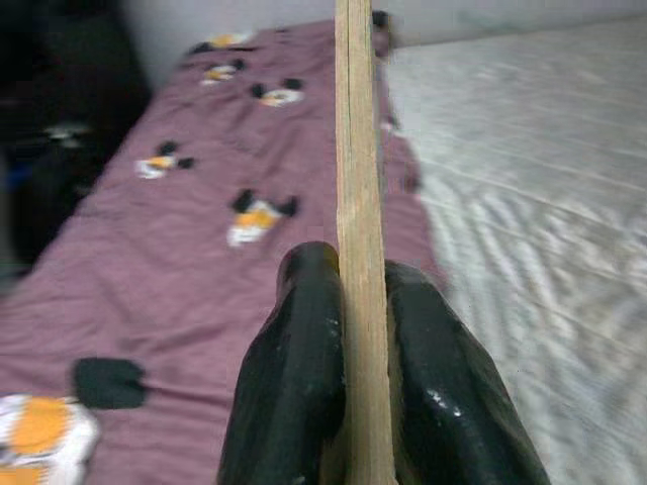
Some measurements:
Need to know if point (302,59) is further from the camera than point (120,293).
Answer: Yes
At what distance from the camera does point (547,166) appear in cm? Just the number.
Answer: 66.8
Which one is more distant from the lens: point (407,343) or point (493,194)?
Answer: point (493,194)
Which one is more distant from the lens: point (219,383) or point (302,189)?
Answer: point (302,189)
Between point (219,383) and point (547,166), how far is it in cm? Just the number.
Answer: 59.5
Quick check: how far is point (407,343) from point (302,189) in cm? Just the number.
Answer: 62.1
